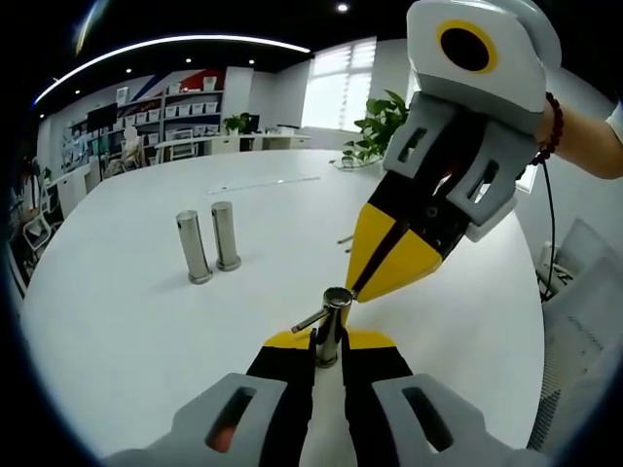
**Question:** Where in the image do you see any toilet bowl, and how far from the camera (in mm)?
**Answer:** I can't find the toilet bowl in this picture.

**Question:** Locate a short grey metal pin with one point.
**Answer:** (331, 327)

